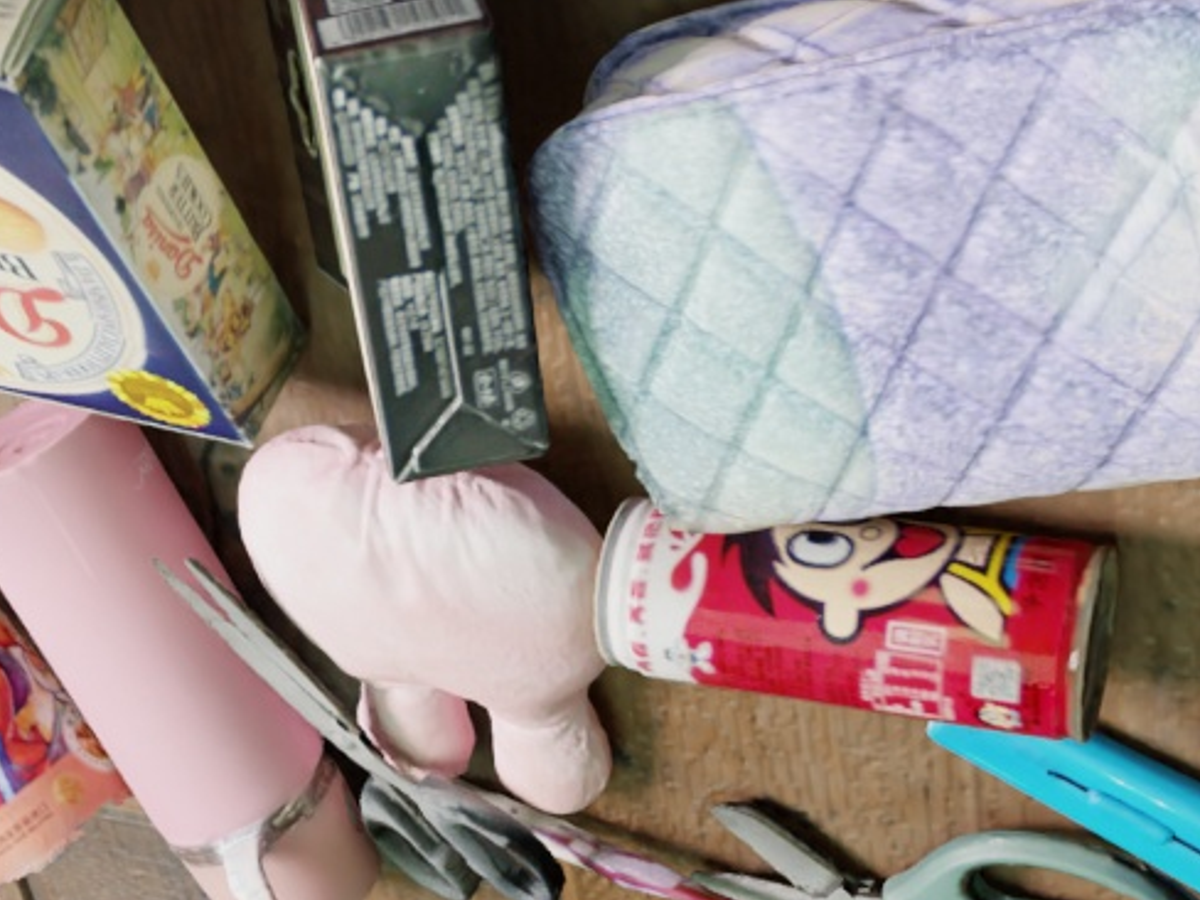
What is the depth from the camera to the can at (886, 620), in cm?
61.3
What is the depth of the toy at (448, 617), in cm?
68.8
